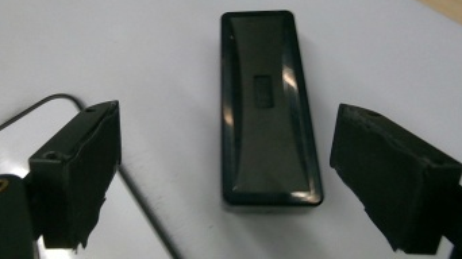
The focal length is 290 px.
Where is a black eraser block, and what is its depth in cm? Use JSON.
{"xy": [272, 176], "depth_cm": 14.6}
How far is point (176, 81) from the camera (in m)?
0.21
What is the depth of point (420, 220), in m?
0.07
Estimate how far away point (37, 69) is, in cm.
22.8
